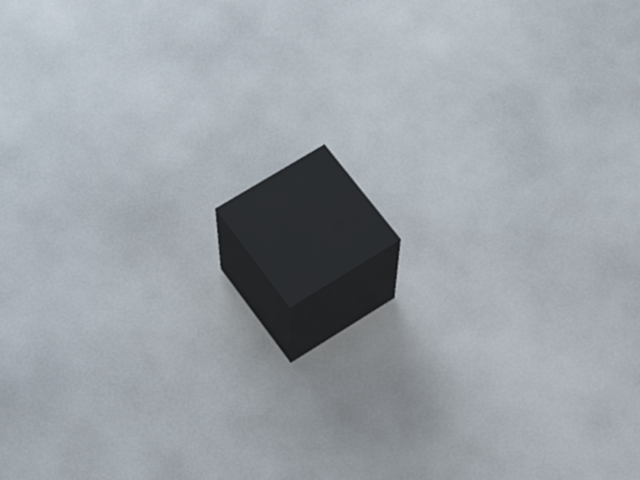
- Between the block at (x=307, y=252) and the point at (x=383, y=227), what's the distance? Give it in cm.
- Approximately 2.9 centimetres
- Between the point at (x=271, y=447) and the point at (x=290, y=393), what's the distance? Give it in cm.
- Approximately 2.2 centimetres
- Between the point at (x=197, y=454) and the point at (x=315, y=160), what's the distance? Give it in cm.
- Approximately 11.3 centimetres
- Between the point at (x=245, y=268) and the point at (x=42, y=152), what's the distance? Give it in cm.
- Approximately 10.9 centimetres
- Find the distance between the block at (x=307, y=252) and the camera. Give it in cm.
- Approximately 61.0 centimetres
- If I'm looking through this camera, how far away is the point at (x=315, y=160)? Give it in cm.
- Approximately 62.7 centimetres
- Need depth of the point at (x=42, y=152) from the camera. Give it in cm.
- Approximately 68.3 centimetres
- What's the depth to the point at (x=271, y=447)? Give it in cm.
- Approximately 62.6 centimetres
